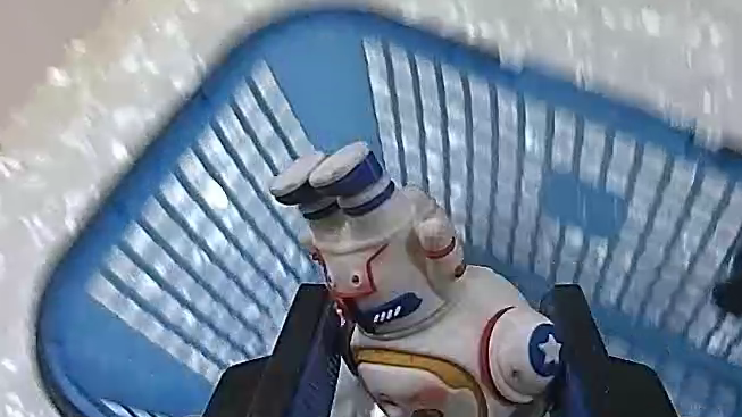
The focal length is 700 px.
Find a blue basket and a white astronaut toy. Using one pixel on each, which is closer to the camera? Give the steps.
Blue basket: at (561, 180), depth ~ 25.6 cm
White astronaut toy: at (453, 355), depth ~ 11.6 cm
Compare the depths: 11.6 < 25.6
Closer: white astronaut toy
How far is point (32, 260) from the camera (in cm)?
36.5
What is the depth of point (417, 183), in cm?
31.1
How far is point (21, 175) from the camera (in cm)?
40.2
